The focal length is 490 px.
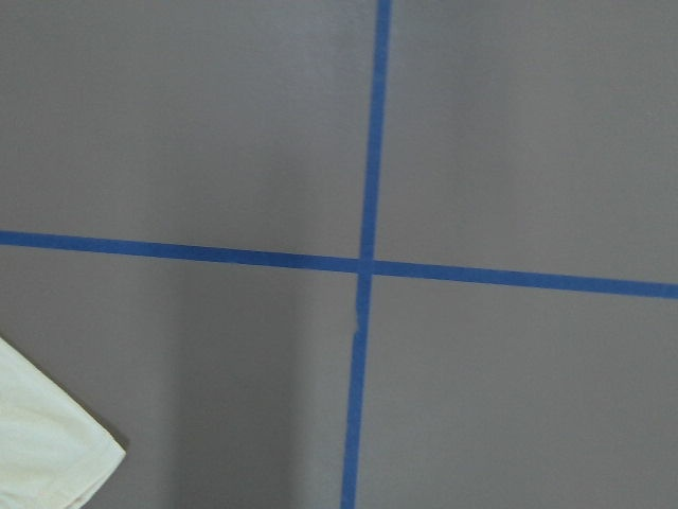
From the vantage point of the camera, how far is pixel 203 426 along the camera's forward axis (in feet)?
1.110

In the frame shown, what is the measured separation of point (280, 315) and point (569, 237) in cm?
20.5

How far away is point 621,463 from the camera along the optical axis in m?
0.331

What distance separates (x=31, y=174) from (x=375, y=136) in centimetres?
24.4

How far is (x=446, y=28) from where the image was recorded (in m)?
0.340

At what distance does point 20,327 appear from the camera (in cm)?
34.3

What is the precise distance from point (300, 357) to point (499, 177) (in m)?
0.185

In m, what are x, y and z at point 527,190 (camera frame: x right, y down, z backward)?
(0.128, -0.043, -0.336)

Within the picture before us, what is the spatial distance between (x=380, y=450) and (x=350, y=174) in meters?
0.190

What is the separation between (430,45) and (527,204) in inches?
5.06

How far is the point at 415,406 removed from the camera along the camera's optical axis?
335mm

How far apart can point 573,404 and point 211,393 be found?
9.76 inches

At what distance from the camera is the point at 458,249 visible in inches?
13.24

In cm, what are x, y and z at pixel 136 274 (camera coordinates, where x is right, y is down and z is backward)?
(-14.3, 1.5, -34.2)

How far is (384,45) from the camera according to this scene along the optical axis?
34.1 centimetres

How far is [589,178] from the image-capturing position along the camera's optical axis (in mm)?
335

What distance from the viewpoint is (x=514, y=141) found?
1.106 feet

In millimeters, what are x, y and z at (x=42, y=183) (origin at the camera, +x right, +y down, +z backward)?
(-210, -49, -345)
